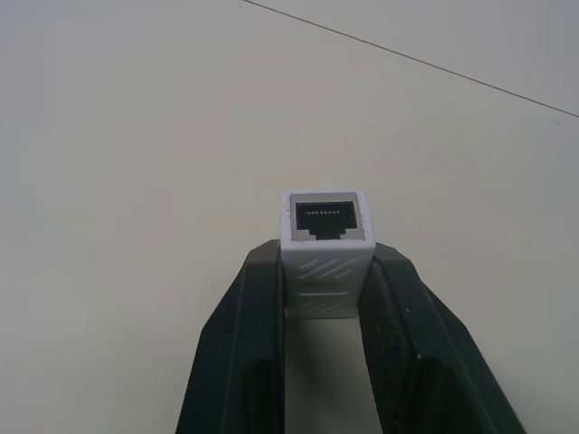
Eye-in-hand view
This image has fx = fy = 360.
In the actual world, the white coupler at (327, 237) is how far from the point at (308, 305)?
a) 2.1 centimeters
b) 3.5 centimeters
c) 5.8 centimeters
a
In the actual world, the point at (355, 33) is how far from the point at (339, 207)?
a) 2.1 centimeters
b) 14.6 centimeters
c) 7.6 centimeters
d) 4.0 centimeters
b
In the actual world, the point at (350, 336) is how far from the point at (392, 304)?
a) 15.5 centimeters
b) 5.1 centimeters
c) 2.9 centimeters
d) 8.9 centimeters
c
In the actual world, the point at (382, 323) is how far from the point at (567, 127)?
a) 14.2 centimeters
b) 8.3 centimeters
a
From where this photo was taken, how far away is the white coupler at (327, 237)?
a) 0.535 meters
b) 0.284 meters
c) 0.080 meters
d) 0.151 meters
c
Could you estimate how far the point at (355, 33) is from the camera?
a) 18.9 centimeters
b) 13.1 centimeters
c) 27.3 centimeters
a
